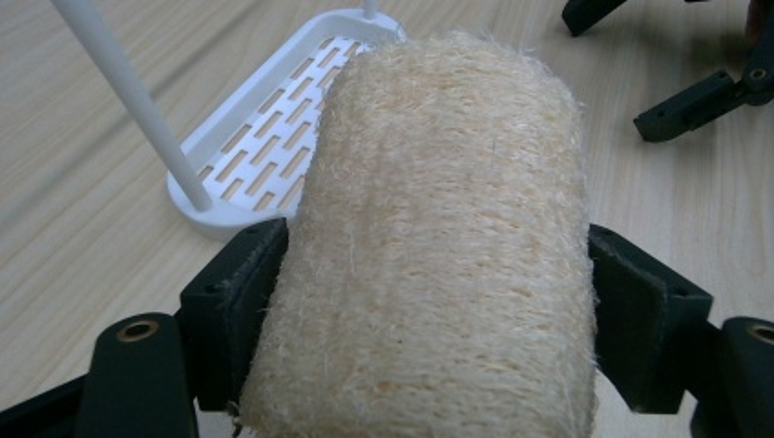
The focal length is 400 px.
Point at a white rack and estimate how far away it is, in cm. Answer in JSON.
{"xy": [265, 137], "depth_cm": 20.6}
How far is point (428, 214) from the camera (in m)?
0.062
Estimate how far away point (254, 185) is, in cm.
19.1
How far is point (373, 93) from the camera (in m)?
0.076
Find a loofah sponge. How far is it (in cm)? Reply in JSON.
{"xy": [448, 238], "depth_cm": 6.0}
